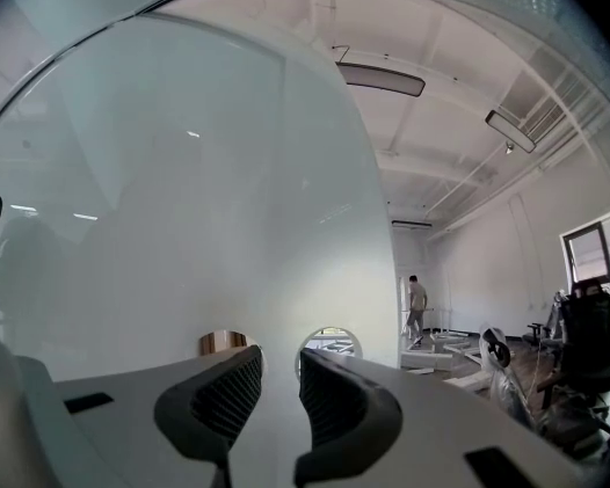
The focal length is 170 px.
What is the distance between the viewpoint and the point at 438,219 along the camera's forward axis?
4222 millimetres

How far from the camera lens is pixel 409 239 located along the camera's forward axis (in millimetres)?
4925

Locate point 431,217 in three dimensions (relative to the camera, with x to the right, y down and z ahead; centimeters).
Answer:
(338.9, -75.4, 421.1)

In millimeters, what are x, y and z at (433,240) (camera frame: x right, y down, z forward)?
(3831, -162, 4708)

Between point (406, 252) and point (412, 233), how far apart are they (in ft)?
2.009

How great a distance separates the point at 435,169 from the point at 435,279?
3224 millimetres

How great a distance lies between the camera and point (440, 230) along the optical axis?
4246mm

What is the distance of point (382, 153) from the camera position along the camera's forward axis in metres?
2.824

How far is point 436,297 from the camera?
170.96 inches

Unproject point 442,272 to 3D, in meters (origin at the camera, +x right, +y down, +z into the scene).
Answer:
(3.876, 0.732, 4.274)

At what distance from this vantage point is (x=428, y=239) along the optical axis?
15.467 ft

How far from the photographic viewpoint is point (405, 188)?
3.607 m

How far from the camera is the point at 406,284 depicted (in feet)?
15.429

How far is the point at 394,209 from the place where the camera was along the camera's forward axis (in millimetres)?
4224
